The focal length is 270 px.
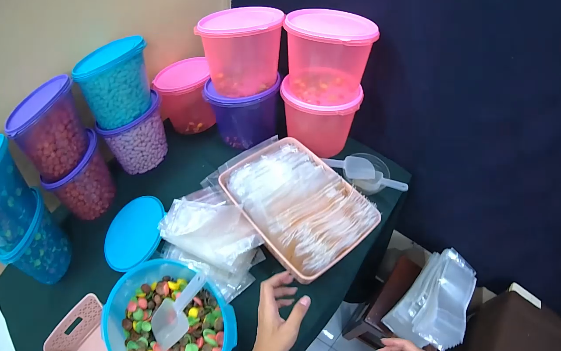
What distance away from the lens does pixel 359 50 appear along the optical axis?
1.665 ft

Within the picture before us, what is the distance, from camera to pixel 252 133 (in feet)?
2.53

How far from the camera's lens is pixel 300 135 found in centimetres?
73.9

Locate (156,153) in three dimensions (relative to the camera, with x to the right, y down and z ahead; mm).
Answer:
(-363, -68, 728)

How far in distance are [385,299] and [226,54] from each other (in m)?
0.90

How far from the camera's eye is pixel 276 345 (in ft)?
0.94

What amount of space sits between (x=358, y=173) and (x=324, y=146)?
14.6cm

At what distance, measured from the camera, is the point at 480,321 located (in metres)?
0.61

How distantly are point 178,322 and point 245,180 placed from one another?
34.9 centimetres

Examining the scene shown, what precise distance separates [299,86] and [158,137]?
1.367 ft

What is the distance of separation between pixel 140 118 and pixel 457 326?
1.02 m

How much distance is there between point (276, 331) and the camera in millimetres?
297

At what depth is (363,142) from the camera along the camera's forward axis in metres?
0.81

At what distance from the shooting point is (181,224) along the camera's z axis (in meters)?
0.53

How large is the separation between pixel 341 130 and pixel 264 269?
417mm

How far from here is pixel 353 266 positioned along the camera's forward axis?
1.762 feet

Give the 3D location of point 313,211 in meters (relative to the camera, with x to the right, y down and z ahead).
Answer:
(0.064, 0.070, 0.525)

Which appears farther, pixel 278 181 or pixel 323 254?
pixel 278 181

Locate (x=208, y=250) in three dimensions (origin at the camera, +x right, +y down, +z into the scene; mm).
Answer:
(-142, 142, 497)
